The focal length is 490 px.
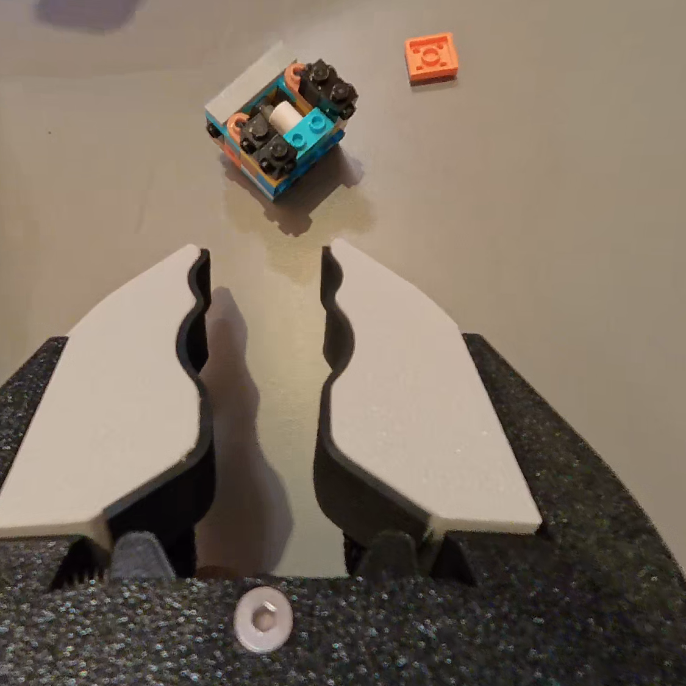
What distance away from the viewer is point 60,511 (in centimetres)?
6.2

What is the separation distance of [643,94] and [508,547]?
6.46 inches

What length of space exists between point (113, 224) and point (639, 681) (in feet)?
0.56

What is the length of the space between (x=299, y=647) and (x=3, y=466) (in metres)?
0.05

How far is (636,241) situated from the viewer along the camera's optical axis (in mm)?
157

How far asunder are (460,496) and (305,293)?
9.5 cm

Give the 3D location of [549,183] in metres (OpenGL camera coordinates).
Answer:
(0.063, 0.051, -0.161)

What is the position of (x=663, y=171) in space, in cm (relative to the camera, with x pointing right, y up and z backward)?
(9.5, 5.4, -16.1)

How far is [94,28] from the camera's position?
18.1 cm

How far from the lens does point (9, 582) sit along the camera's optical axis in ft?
0.18

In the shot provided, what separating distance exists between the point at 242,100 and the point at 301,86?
0.059 feet

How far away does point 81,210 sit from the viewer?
163 millimetres

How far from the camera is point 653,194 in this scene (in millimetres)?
160

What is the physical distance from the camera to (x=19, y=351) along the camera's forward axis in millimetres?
152

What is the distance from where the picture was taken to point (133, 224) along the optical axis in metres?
0.16

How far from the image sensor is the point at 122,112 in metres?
0.17

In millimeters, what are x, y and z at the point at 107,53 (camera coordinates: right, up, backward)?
(-98, 121, -178)
